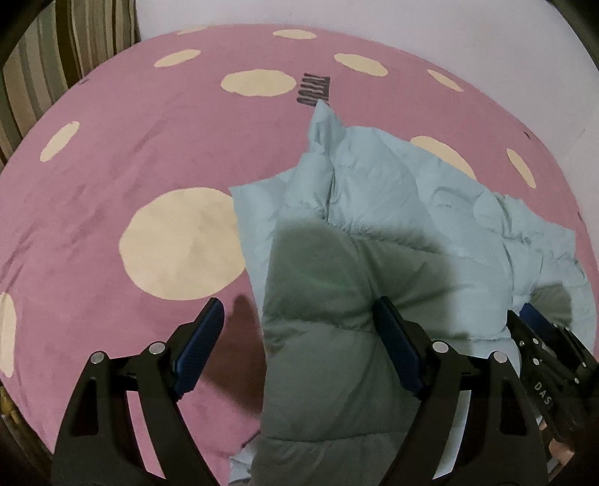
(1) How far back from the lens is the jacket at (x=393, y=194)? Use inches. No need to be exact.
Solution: Roughly 5 inches
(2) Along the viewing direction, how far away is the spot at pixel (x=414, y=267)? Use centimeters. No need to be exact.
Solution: Roughly 12 centimeters
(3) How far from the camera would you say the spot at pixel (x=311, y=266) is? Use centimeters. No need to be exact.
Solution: Roughly 10 centimeters
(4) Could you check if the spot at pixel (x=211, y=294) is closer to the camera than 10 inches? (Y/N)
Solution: Y
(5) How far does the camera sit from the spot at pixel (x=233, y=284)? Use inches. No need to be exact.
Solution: Roughly 6 inches
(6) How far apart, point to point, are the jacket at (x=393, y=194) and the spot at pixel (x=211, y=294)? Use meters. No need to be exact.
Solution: Roughly 0.13 meters
